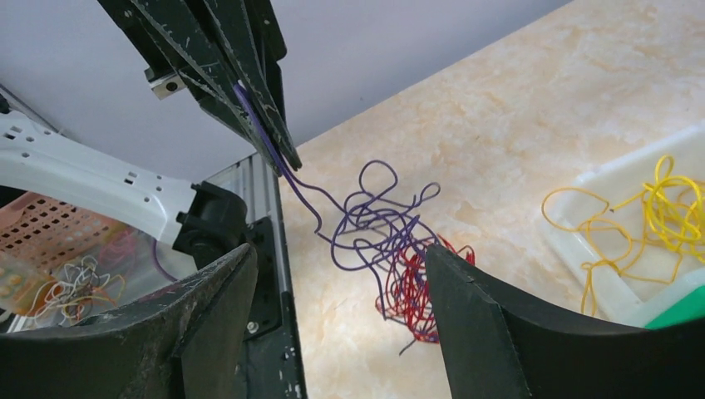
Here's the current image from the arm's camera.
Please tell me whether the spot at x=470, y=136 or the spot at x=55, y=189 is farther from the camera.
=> spot at x=470, y=136
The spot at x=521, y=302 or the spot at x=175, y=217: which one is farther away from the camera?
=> spot at x=175, y=217
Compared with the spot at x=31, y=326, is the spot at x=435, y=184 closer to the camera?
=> Yep.
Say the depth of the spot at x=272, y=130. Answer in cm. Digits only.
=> 16.4
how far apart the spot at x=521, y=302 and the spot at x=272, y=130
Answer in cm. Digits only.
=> 12.4
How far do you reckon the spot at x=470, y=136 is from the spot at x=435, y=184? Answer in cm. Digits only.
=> 9.7
